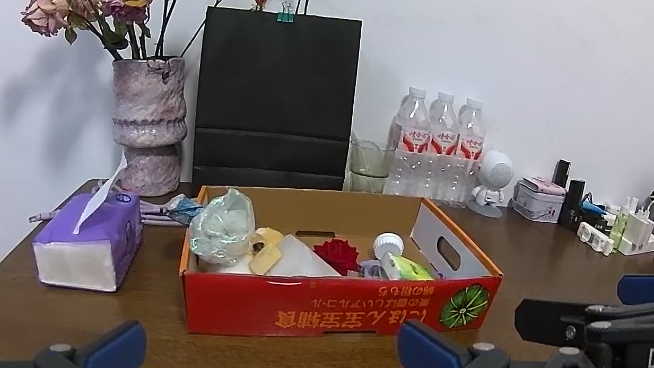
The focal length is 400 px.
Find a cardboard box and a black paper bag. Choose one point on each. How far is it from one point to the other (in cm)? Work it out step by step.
Cardboard box: at (222, 303), depth ≈ 35.5 cm
Black paper bag: at (278, 85), depth ≈ 60.5 cm
Gap across the image ≈ 30.1 cm
Depth gap = 60.5 - 35.5 = 25.0 cm
Straight-line distance = sqrt(gap across the image^2 + depth gap^2) = sqrt(30.1^2 + 25.0^2) = 39.1 cm
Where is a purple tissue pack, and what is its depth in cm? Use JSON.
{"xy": [92, 260], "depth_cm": 39.6}
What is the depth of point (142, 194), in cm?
67.6
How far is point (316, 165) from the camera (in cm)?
65.5
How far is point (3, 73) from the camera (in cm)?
66.8
